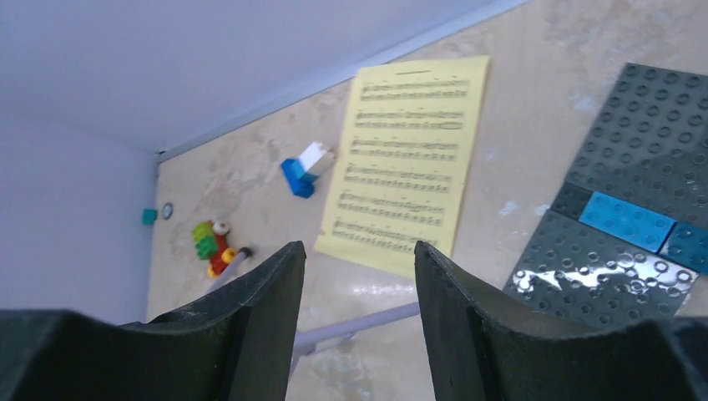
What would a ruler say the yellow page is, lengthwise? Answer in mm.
About 294 mm, I think.
